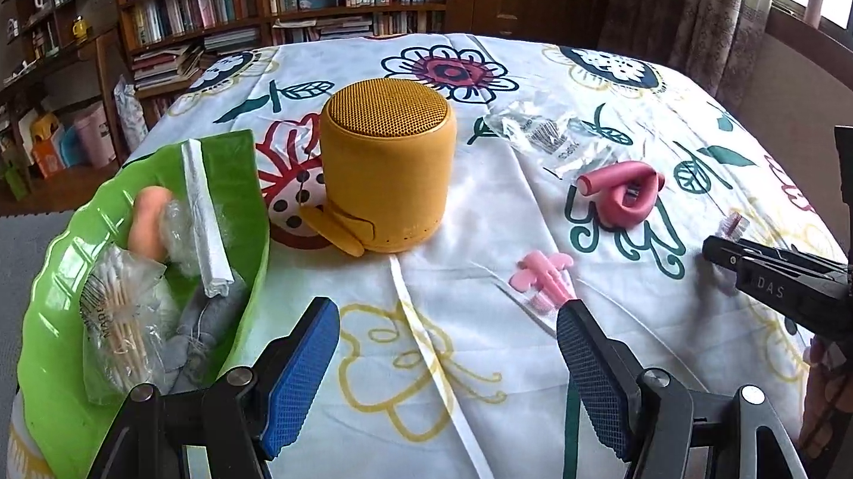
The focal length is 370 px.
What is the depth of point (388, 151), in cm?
15.8
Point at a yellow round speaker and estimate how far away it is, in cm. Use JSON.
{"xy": [386, 133], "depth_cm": 15.7}
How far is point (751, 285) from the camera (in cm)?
14.5
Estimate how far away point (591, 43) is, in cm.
168.9
